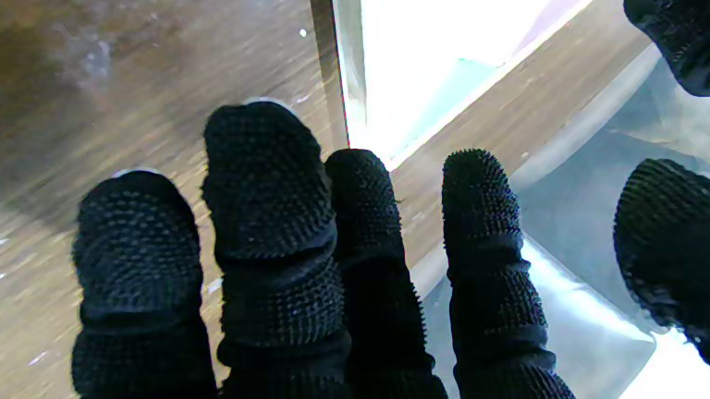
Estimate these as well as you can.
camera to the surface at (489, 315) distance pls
10.7 centimetres.
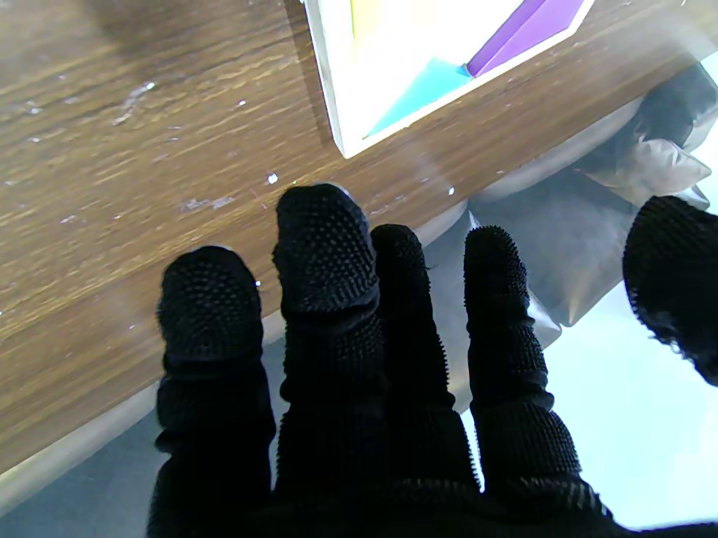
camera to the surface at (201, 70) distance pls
13.1 centimetres.
